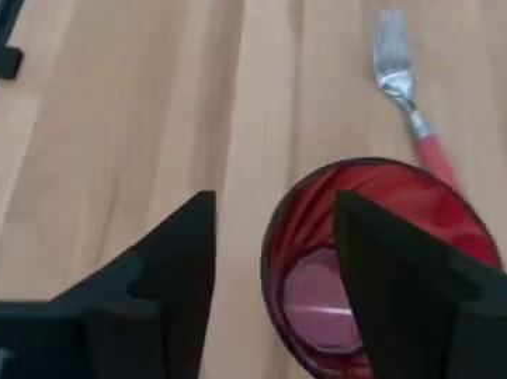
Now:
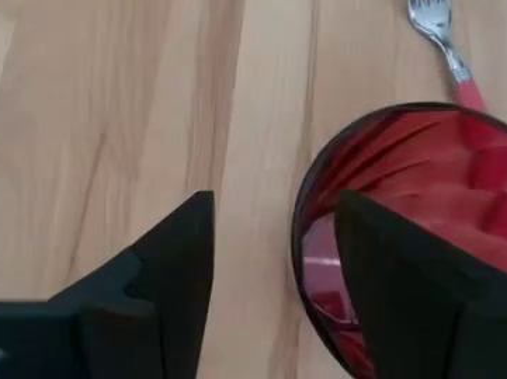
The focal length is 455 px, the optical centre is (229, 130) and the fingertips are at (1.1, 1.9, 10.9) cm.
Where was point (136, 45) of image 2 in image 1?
[145, 112]
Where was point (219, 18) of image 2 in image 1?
[215, 87]
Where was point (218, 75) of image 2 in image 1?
[214, 135]
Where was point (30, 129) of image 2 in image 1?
[54, 186]
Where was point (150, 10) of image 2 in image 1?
[157, 81]
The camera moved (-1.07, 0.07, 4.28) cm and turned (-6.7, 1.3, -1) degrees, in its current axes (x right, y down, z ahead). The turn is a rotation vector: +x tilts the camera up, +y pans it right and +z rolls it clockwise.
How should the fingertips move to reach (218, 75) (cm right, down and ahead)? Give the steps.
In image 1: (214, 135)
Lens distortion: small
Without the rotation = (214, 135) rotated by (6.7, -1.3, 1) degrees = (204, 81)
Parallax in x = 204 - 218 = -14 px
Pixels from centre = 204 - 229 = -25 px
Depth = (focal length · move right - pixels from centre · move ahead) / parallax = (455 · (-1.07) - (-25) · 4.28) / (-14) = (-486.85 - (-107)) / (-14) = -379.85 / (-14) = 27.1 cm
Right of the camera = (x - centre x) · depth / focal length = (218 - 229) · 27.1 / 455 = -0.7 cm
Down from the camera = (y - centre y) · depth / focal length = (75 - 130) · 27.1 / 455 = -3.3 cm
Offset = (right, down, depth) - fingertips = (-0.7, -3.3, 27.1) - (1.1, 1.9, 10.9) = (-1.8, -5.2, 16.2) cm
Would the fingertips close on that exact spot? no
